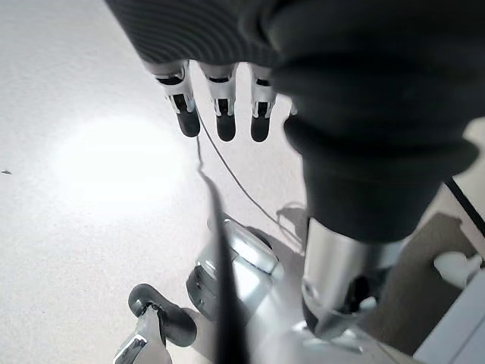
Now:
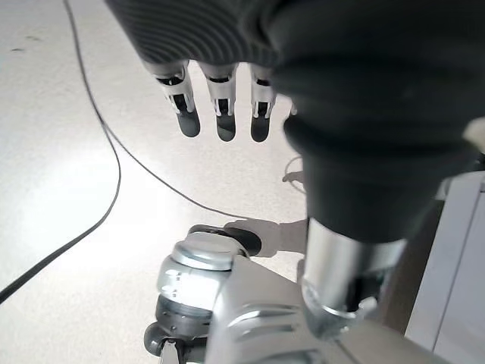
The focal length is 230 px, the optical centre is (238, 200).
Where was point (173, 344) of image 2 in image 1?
[155, 311]
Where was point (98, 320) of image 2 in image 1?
[97, 258]
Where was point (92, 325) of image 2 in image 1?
[90, 261]
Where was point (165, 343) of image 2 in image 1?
[148, 307]
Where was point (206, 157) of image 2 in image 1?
[255, 155]
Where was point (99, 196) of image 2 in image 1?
[148, 149]
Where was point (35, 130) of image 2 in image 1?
[120, 70]
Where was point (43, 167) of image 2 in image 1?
[113, 104]
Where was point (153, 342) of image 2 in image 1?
[138, 301]
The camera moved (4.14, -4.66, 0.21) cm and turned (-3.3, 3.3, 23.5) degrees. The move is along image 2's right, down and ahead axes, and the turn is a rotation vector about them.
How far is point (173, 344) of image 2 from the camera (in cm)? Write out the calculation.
In image 1: (155, 311)
Lens distortion: small
Corrected for the turn = (155, 311) rotated by (3.3, -3.3, -23.5) degrees = (191, 323)
Disparity in y = 323 - 344 = -21 px
Pixels from centre = 323 - 200 = 123 px
Depth = (focal length * move down - pixels from centre * move ahead) / disparity = (230 * (-4.66) - 123 * 0.21) / (-21) = (-1071.8 - 25.83) / (-21) = -1097.63 / (-21) = 52.3 cm
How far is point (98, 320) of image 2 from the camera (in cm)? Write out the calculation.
In image 1: (97, 258)
Lens distortion: small
Corrected for the turn = (97, 258) rotated by (3.3, -3.3, -23.5) degrees = (115, 301)
Disparity in y = 301 - 320 = -19 px
Pixels from centre = 301 - 200 = 101 px
Depth = (focal length * move down - pixels from centre * move ahead) / disparity = (230 * (-4.66) - 101 * 0.21) / (-19) = (-1071.8 - 21.21) / (-19) = -1093.01 / (-19) = 57.5 cm
